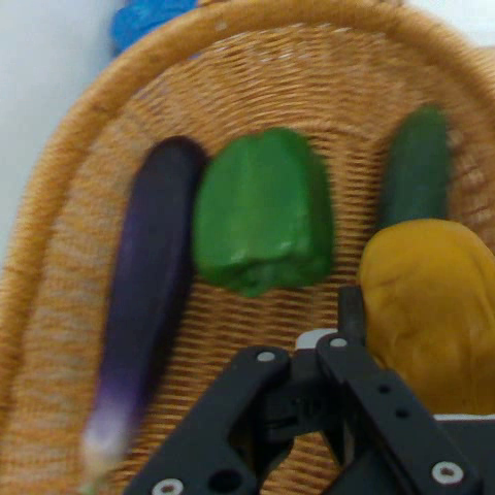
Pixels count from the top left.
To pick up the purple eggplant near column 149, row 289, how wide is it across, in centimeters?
About 3.7 cm across.
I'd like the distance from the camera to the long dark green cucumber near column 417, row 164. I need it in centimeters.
I'd estimate 31.4 cm.
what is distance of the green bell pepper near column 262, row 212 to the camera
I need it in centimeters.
Around 30.0 cm.
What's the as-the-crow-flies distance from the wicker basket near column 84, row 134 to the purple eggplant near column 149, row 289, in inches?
~3.6 in
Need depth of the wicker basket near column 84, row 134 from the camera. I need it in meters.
0.337 m or so.
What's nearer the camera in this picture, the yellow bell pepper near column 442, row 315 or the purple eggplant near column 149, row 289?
The yellow bell pepper is nearer the lens.
